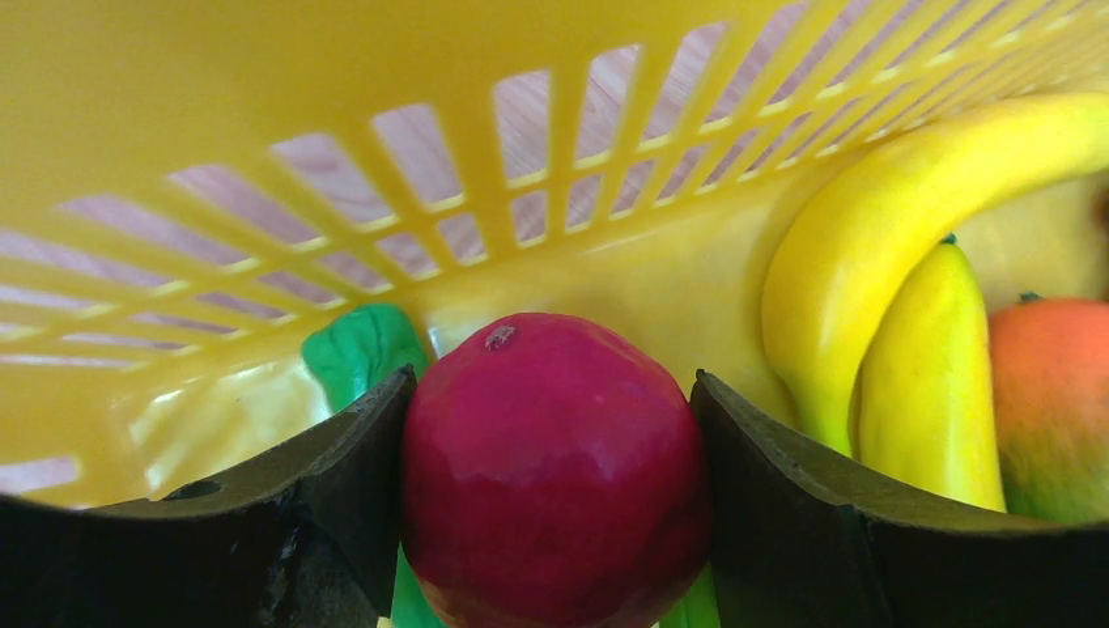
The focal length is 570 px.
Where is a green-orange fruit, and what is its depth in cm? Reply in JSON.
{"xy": [1049, 332], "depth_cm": 16.1}
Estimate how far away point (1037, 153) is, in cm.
16.8
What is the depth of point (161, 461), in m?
0.168
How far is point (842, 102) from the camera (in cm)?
13.9
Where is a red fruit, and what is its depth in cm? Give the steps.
Pixel: (556, 530)
Endpoints: (403, 470), (706, 470)
Size in pixels = 706 - 403 = 303 px
Actual size ≈ 4.6 cm
Distance from the camera = focal length × actual size / size in pixels = 570 × 4.6 / 303 = 8.7 cm
